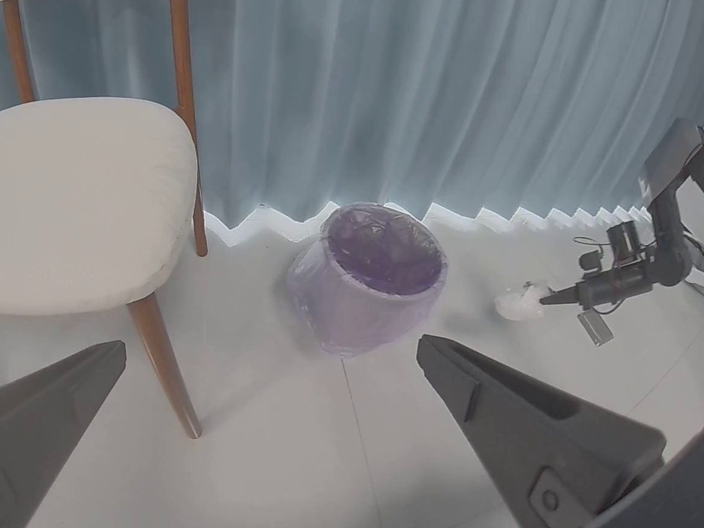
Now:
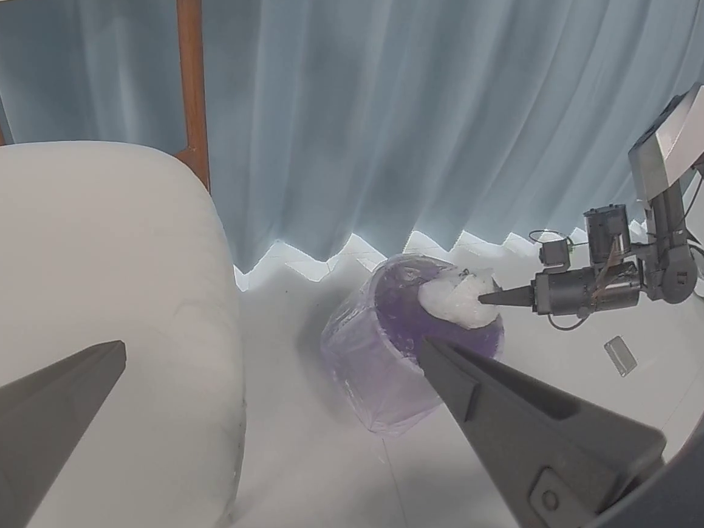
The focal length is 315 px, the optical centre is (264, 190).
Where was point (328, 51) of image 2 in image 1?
[296, 35]
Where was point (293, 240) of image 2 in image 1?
[275, 203]
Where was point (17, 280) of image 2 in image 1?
[53, 161]
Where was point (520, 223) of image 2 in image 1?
[492, 198]
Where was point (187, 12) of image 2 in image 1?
[177, 5]
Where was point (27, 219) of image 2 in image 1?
[59, 134]
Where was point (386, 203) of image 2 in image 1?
[356, 172]
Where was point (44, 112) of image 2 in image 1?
[66, 82]
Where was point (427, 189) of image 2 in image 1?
[390, 157]
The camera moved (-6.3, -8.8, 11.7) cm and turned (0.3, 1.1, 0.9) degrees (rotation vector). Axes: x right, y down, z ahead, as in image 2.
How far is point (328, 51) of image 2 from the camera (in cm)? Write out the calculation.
In image 1: (296, 35)
Lens distortion: too large to triangulate
Estimated depth: about 52.6 cm
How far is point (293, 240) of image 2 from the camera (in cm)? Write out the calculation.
In image 1: (275, 203)
Lens distortion: small
With the camera's turn undone = (275, 203) rotated by (-0.3, -1.1, -0.9) degrees = (269, 205)
Shift in y = 205 - 240 = -35 px
Pixels from centre = 205 - 190 = 15 px
Depth = (focal length * move down - pixels from centre * move ahead) / shift = (315 * (-8.8) - 15 * 11.7) / (-35) = (-2772 - 175.5) / (-35) = -2947.5 / (-35) = 84.2 cm
